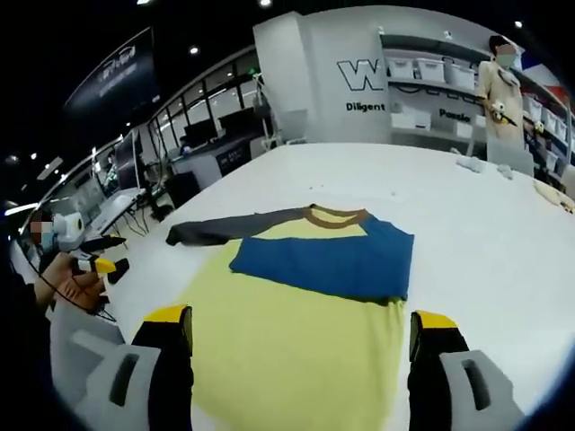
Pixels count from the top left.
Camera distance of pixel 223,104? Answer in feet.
10.6 ft.
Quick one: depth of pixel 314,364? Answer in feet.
0.6 ft.
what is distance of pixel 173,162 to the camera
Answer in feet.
7.4 ft.
